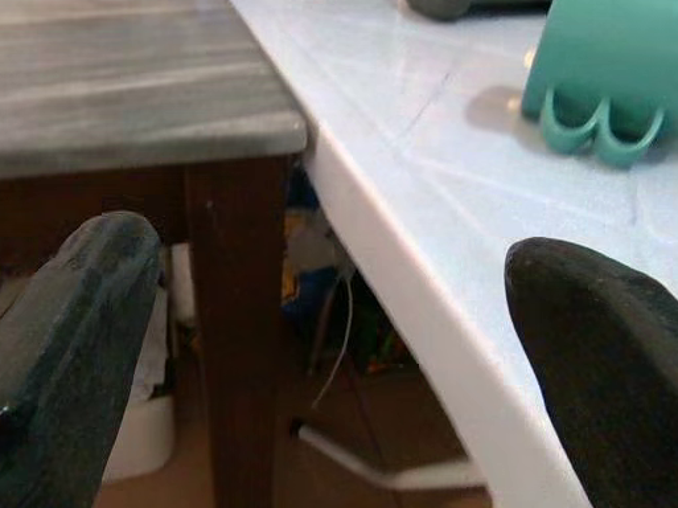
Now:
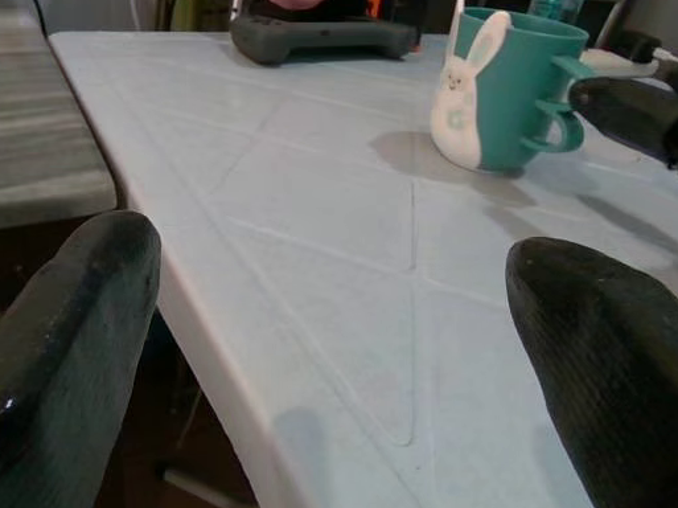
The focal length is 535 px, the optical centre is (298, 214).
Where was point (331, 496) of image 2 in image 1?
hidden
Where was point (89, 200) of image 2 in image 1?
[282, 138]
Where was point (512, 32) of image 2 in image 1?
out of view
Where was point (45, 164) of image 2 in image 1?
[241, 104]
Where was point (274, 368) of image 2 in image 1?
[489, 302]
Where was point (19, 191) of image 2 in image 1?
[221, 125]
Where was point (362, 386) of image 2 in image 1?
hidden
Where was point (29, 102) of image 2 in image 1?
[221, 51]
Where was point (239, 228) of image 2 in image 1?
[435, 169]
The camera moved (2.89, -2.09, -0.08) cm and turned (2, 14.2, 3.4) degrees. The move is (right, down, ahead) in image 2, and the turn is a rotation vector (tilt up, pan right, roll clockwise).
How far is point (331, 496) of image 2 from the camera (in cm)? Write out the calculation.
Match in image 1: hidden, so can't triangulate
Depth by eye ≈ 14.9 cm
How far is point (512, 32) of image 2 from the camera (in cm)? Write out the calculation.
Match in image 1: out of view, so can't triangulate
Depth by eye ≈ 30.8 cm
